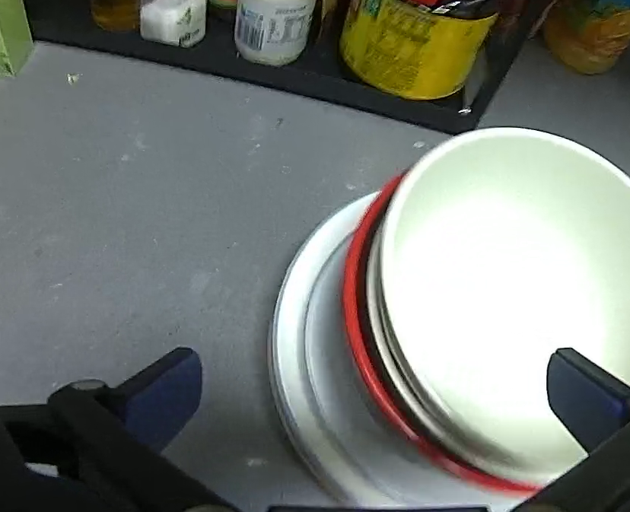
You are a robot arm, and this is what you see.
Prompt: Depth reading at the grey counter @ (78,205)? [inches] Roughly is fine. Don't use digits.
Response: Thirteen inches

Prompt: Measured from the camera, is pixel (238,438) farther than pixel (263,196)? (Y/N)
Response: N

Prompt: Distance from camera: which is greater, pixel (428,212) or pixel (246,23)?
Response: Pixel (246,23)

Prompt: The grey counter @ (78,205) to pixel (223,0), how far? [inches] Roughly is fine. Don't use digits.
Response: Seven inches

